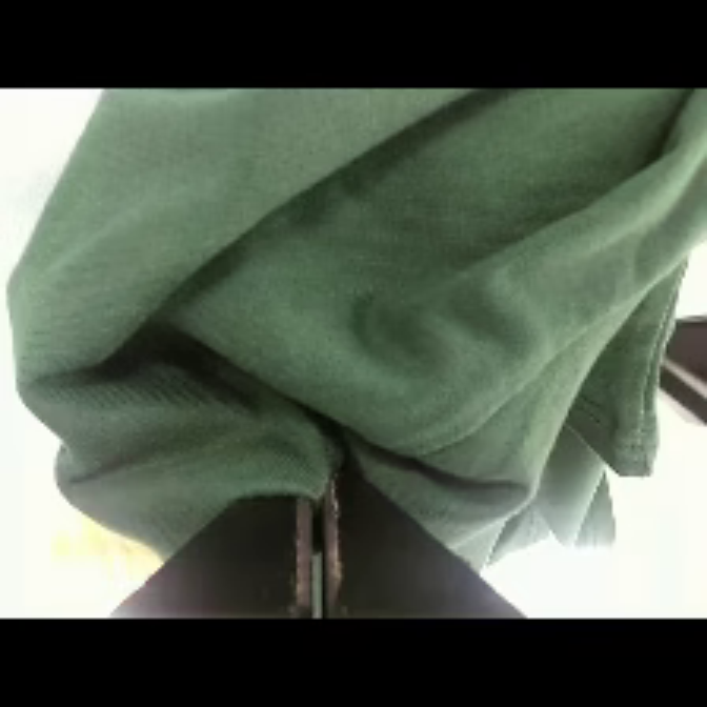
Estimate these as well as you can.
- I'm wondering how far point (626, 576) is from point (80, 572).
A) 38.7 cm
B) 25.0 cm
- A
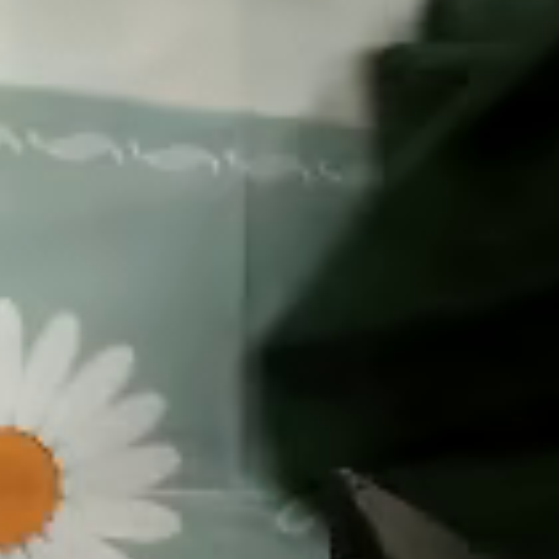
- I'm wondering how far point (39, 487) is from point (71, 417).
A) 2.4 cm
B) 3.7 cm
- A
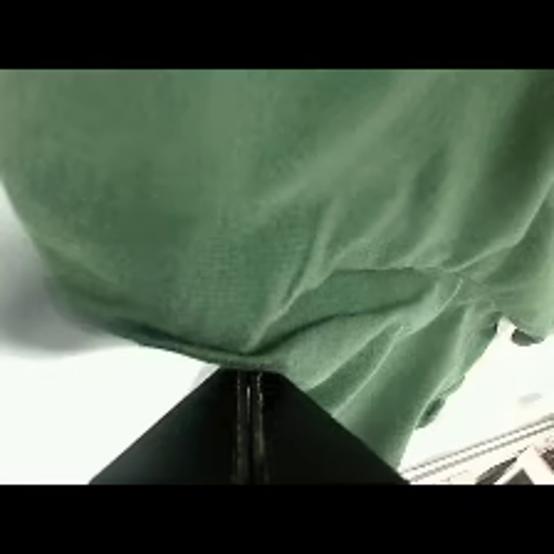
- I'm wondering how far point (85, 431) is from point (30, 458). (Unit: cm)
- 1.6 cm
